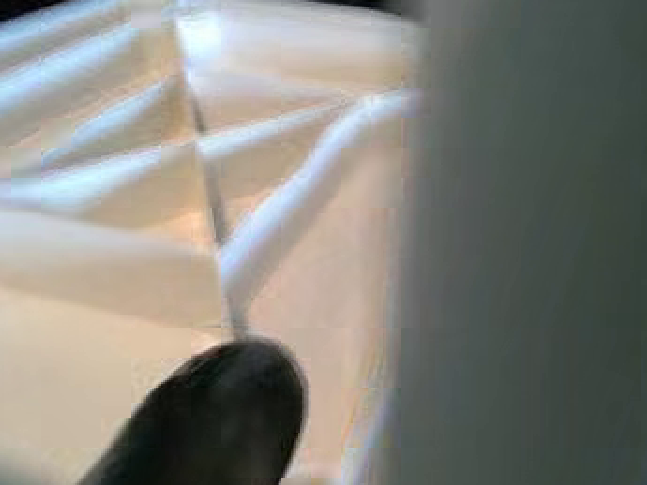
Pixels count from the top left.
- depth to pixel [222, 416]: 7.7 centimeters
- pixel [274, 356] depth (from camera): 11.3 centimeters
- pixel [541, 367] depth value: 5.6 centimeters
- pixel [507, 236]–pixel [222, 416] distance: 3.6 centimeters
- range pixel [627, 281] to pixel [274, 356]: 7.0 centimeters
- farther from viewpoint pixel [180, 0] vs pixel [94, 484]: Pixel [180, 0]
